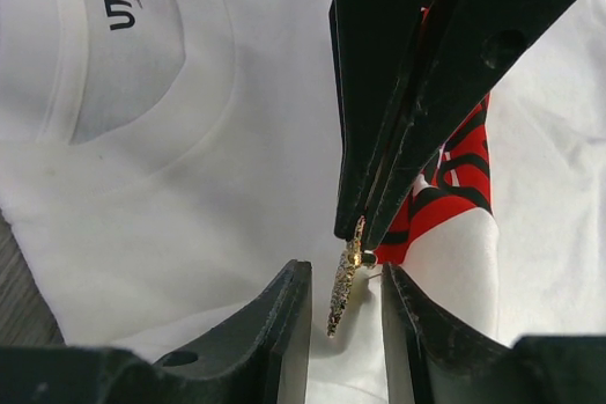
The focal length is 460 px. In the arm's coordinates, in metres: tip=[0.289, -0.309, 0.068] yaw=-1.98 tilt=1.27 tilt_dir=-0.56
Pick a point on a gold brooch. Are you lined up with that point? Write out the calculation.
Gold brooch: at (353, 256)
Where the gripper would land if it went straight down: (345, 273)
Gap right in the image: about 0.000 m
Gap up in the image: about 0.005 m
Image right, in the arm's axes = (cos(yaw), sin(yaw)) = (cos(-1.98), sin(-1.98)) = (-0.398, -0.917)
Image up, in the arm's axes = (-sin(yaw), cos(yaw)) = (0.917, -0.398)
Move = gap right * image right + gap up * image up = 0.000 * (-0.398, -0.917) + 0.005 * (0.917, -0.398) = (0.005, -0.002) m
Target = tip + move = (0.289, -0.309) + (0.005, -0.002) = (0.294, -0.311) m
Length of the move = sqrt(0.005^2 + (-0.002)^2) = 0.005 m
Lined up (within 0.02 m)? 0.005 < 0.02, so yes
